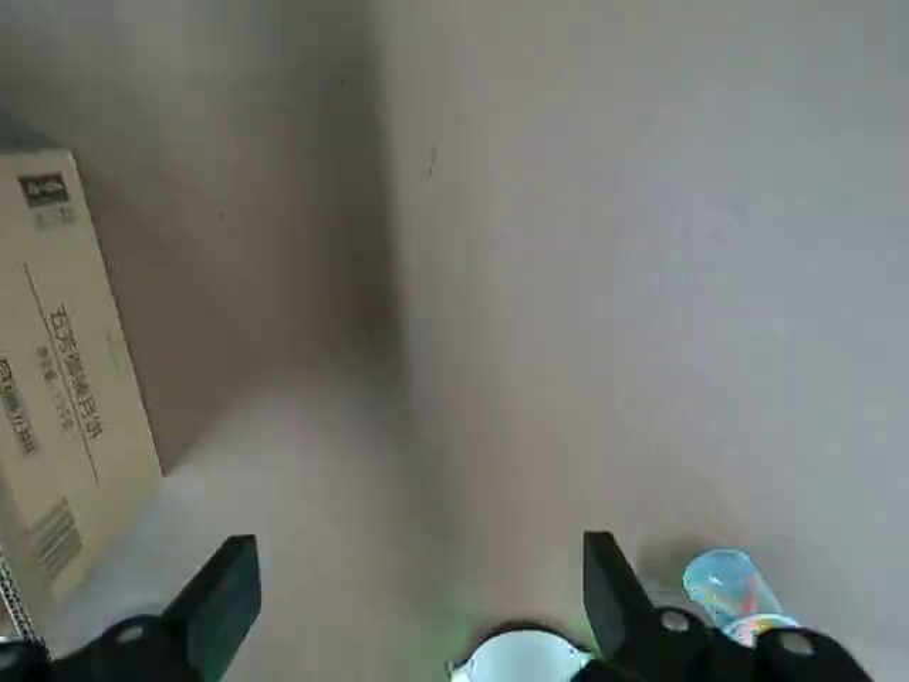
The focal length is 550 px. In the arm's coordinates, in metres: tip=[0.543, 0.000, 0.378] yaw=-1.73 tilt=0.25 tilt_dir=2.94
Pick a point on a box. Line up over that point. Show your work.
Box: at (80, 469)
Going straight down, the gripper lands at: (451, 256)
Gap right in the picture ≈ -0.311 m
Gap up in the picture ≈ -0.152 m
Picture right, in the arm's axes = (cos(yaw), sin(yaw)) = (cos(-1.73), sin(-1.73)) = (-0.159, -0.987)
Picture up, in the arm's axes = (-sin(yaw), cos(yaw)) = (0.987, -0.159)
Move = gap right × picture right + gap up × picture up = -0.311 × (-0.159, -0.987) + (-0.152) × (0.987, -0.159) = (-0.101, 0.331) m
Target = tip + move = (0.543, 0.000) + (-0.101, 0.331) = (0.442, 0.331) m
Length of the move = √((-0.101)² + 0.331²) = 0.346 m
Lined up before moving (within 0.02 m)? 0.346 ≥ 0.02, so no
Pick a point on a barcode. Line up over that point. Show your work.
Barcode: at (54, 539)
Going straight down, the gripper lands at: (451, 256)
Gap right in the picture ≈ -0.307 m
Gap up in the picture ≈ -0.183 m
Picture right, in the arm's axes = (cos(yaw), sin(yaw)) = (cos(-1.73), sin(-1.73)) = (-0.159, -0.987)
Picture up, in the arm's axes = (-sin(yaw), cos(yaw)) = (0.987, -0.159)
Move = gap right × picture right + gap up × picture up = -0.307 × (-0.159, -0.987) + (-0.183) × (0.987, -0.159) = (-0.132, 0.332) m
Target = tip + move = (0.543, 0.000) + (-0.132, 0.332) = (0.411, 0.332) m
Length of the move = √((-0.132)² + 0.332²) = 0.357 m
Lined up before moving (within 0.02 m)? 0.357 ≥ 0.02, so no
